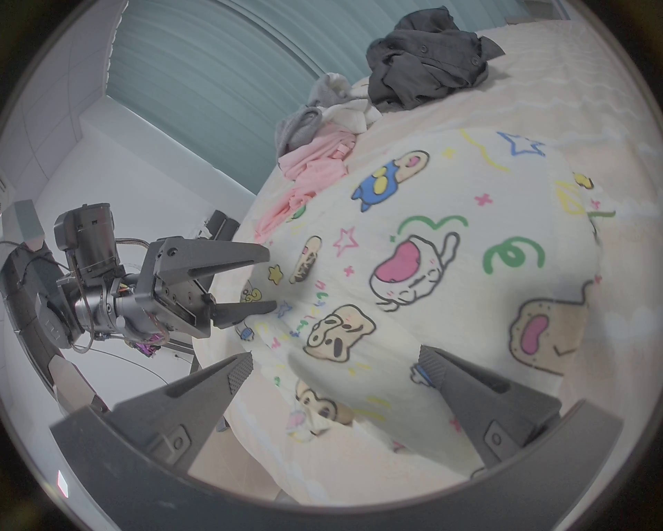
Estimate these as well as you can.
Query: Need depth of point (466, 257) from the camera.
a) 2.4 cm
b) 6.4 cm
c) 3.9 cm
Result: b)
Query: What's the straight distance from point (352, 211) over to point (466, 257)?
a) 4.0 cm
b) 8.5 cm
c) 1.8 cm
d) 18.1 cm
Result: b)
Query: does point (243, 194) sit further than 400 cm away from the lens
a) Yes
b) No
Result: b)
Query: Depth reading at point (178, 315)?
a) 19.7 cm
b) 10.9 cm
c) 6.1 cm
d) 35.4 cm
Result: b)
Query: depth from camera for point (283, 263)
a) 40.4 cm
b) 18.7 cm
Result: b)
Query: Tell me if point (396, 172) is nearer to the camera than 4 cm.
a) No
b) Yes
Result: a)
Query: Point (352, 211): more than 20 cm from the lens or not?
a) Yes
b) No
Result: b)
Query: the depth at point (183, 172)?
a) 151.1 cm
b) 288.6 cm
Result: a)
